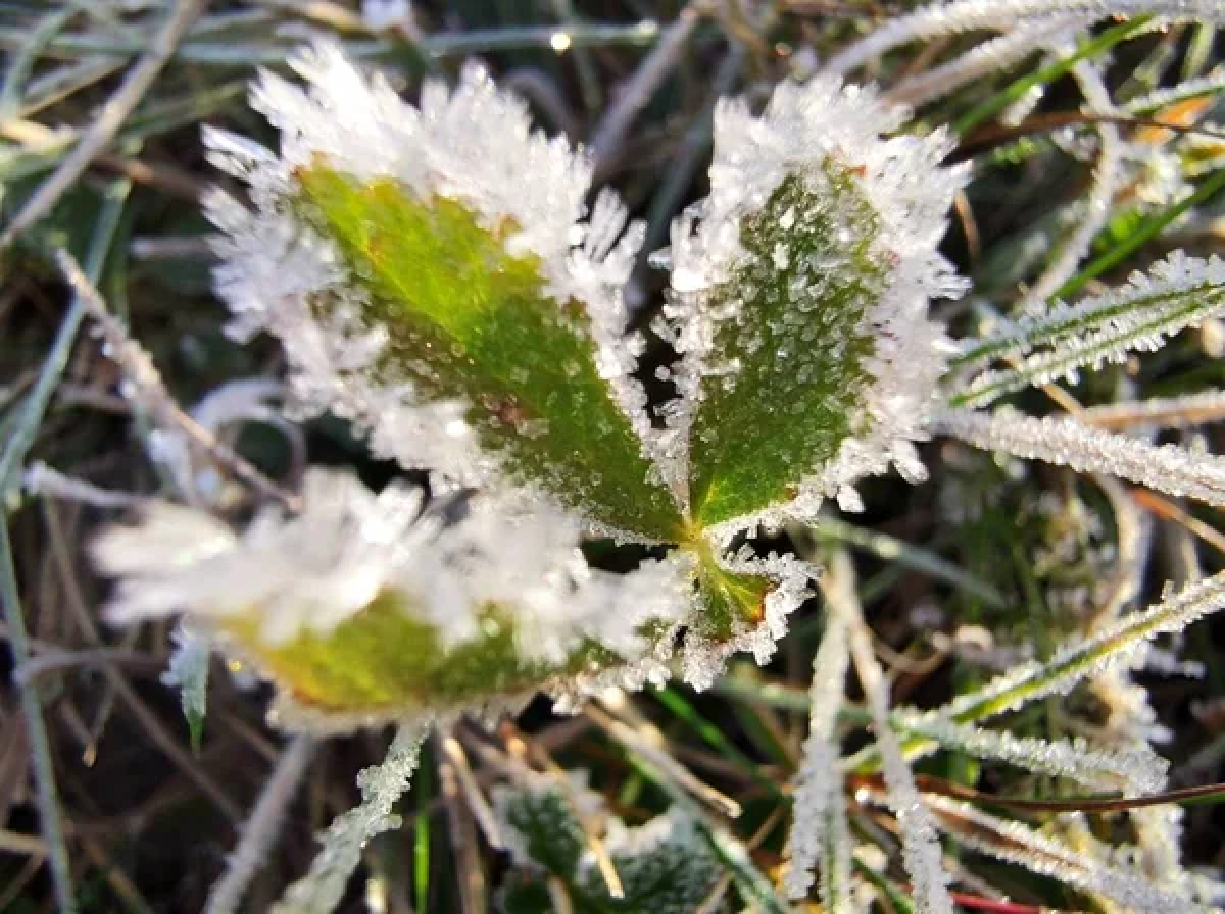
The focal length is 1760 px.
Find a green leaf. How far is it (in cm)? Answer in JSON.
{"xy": [491, 343], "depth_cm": 7.1}
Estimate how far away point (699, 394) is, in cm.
7.2
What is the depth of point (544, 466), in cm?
7.2
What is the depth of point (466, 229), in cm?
6.9
